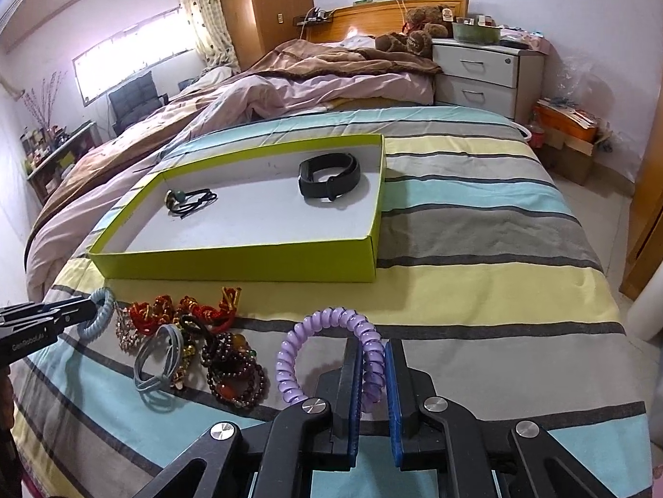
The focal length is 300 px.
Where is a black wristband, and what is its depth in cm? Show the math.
Location: (342, 183)
Edges: (299, 176), (360, 176)
Size in the image = 360 - 299 = 61 px
Real size ~ 5.1 cm
Depth = focal length * real size / size in the image = 300 * 5.1 / 61 = 25.1 cm
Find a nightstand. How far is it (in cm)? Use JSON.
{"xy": [497, 79], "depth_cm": 91.0}
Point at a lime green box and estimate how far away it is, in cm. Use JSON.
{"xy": [259, 231], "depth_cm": 22.1}
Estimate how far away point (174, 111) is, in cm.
110.2
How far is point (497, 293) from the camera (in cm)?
16.1
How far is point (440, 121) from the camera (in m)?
0.35
